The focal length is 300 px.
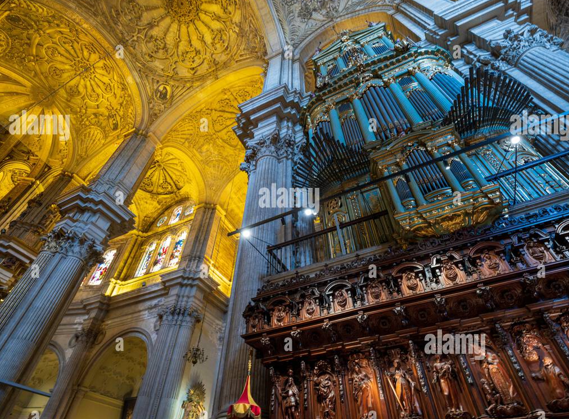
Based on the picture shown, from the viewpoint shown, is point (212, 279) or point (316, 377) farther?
point (212, 279)

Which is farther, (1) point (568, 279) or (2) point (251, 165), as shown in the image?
(2) point (251, 165)

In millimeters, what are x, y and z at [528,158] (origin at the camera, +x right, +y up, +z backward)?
(3923, 808, -4841)

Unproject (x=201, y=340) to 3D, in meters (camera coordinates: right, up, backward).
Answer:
(-3.10, -4.90, -11.07)

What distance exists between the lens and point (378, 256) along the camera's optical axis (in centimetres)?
375

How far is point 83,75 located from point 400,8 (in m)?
12.3

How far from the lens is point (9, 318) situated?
6.53m

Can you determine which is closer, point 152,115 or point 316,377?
point 316,377

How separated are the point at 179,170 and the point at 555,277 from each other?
1551 cm

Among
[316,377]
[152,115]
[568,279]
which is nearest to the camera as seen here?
[568,279]

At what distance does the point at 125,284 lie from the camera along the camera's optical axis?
1380 centimetres

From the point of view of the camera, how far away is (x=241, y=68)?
41.3 feet

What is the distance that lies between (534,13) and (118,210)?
599 inches

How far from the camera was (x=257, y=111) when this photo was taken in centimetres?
884

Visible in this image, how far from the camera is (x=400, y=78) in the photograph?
7644 mm

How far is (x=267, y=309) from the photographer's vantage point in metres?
3.76

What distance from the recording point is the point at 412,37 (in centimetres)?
1006

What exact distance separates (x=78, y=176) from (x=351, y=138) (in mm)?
12167

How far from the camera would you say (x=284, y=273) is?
4.62m

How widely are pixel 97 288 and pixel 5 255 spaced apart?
12.2ft

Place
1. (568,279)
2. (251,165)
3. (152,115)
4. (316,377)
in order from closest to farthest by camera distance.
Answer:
(568,279), (316,377), (251,165), (152,115)

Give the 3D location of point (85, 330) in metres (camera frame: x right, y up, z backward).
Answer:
(-7.73, -4.76, -11.66)

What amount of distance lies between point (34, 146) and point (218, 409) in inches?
632
